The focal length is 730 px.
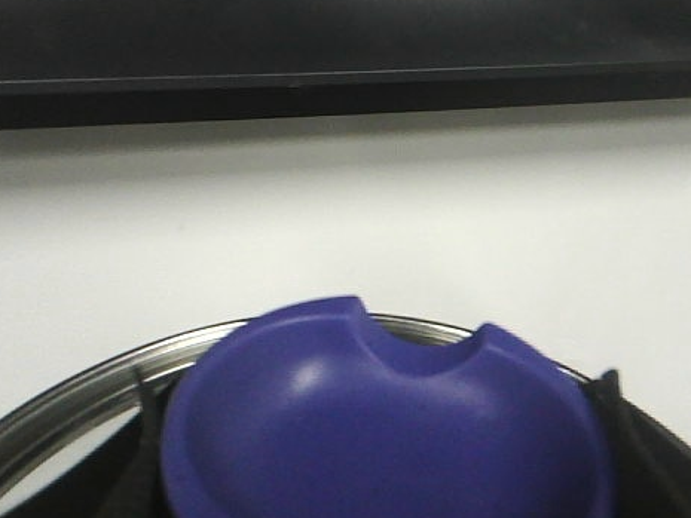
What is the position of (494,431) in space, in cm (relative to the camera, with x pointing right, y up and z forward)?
(2.2, -2.5, 10.6)

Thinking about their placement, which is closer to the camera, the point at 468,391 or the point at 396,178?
the point at 468,391

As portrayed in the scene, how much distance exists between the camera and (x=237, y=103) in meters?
0.348

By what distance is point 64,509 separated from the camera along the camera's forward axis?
7.8 centimetres

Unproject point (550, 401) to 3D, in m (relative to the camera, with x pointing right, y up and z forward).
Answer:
(0.030, -0.021, 0.105)

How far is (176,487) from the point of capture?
0.294 ft

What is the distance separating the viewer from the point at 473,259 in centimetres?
48.7

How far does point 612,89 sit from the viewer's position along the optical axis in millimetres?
396

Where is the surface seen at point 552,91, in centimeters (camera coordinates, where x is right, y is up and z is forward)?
(11.2, 9.1, 38.8)

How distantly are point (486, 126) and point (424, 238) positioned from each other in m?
0.082

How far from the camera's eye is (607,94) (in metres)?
0.398

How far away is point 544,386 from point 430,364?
18 mm

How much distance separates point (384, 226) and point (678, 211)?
220mm

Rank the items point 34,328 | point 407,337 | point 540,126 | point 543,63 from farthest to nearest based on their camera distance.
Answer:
point 540,126 → point 34,328 → point 543,63 → point 407,337

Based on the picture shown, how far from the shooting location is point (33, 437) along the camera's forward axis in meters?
0.187

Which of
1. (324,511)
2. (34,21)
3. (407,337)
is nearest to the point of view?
(324,511)

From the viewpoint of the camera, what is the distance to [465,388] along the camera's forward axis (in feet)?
0.362

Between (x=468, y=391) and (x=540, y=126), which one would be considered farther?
(x=540, y=126)

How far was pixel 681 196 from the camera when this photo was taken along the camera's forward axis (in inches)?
20.02

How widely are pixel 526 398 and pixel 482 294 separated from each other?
398mm

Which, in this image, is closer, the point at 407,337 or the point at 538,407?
the point at 538,407

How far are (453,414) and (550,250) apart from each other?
41.1 centimetres

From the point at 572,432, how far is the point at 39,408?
13.8 cm
